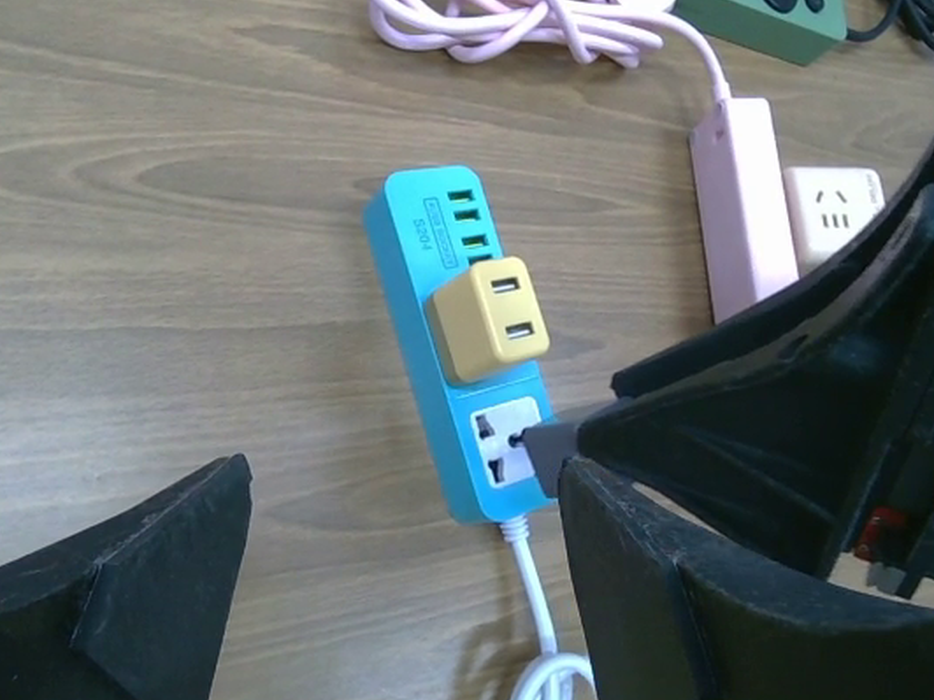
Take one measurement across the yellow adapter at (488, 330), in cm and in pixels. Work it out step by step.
True size ~ 3.8 cm
Opposite edges: (469, 270), (501, 368)
Size in the image = sqrt((501 - 469)**2 + (368 - 270)**2) = 103 px
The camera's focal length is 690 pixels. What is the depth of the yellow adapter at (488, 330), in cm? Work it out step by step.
Depth = focal length * true size / size in the image = 690 * 3.8 / 103 = 25.5 cm
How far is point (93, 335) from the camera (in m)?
0.27
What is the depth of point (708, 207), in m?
0.40
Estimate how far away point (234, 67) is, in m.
0.31
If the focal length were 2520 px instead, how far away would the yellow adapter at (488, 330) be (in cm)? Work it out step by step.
Depth = focal length * true size / size in the image = 2520 * 3.8 / 103 = 93.0 cm
